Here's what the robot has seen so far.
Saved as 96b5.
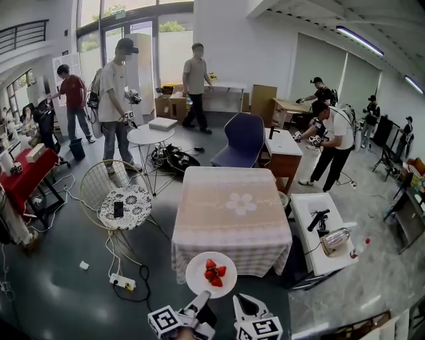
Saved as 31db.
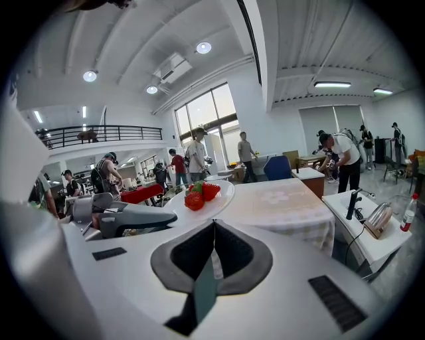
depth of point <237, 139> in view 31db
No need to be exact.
14 feet
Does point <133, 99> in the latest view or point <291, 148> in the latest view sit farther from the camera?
point <133, 99> in the latest view
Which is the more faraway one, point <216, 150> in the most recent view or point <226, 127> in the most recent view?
point <226, 127> in the most recent view
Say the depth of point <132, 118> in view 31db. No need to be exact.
13 feet
